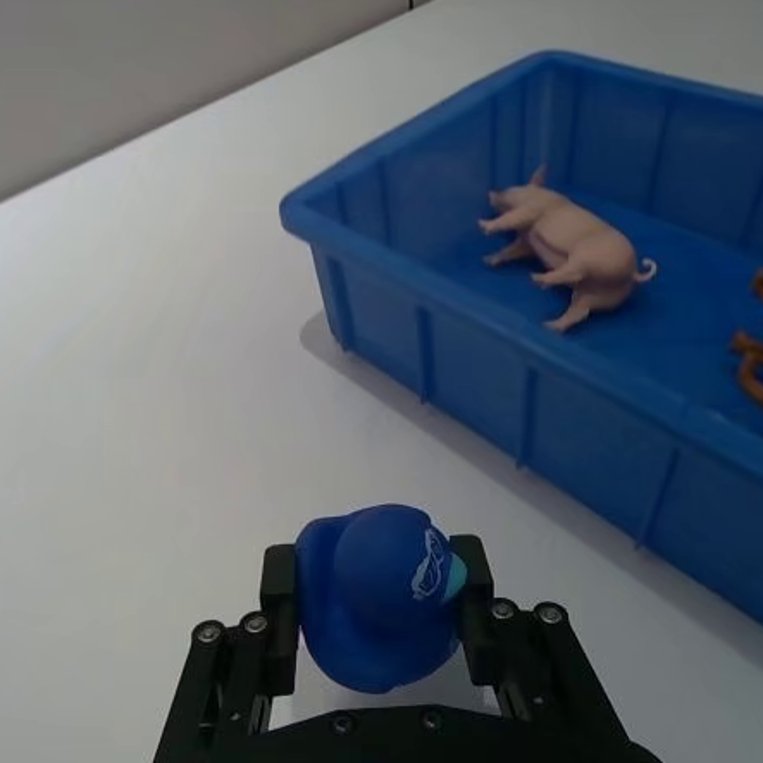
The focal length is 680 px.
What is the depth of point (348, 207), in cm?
27.3
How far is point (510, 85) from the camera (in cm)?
30.4
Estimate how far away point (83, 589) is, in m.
0.224
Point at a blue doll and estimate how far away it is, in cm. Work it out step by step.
Position in the image: (378, 600)
Edges: (378, 505), (389, 689)
Size in the image = √((389 − 378)² + (689 − 505)²) = 184 px
Physical size ≈ 4.4 cm
Distance = focal length × physical size ÷ size in the image = 680 × 4.4 ÷ 184 = 16.3 cm
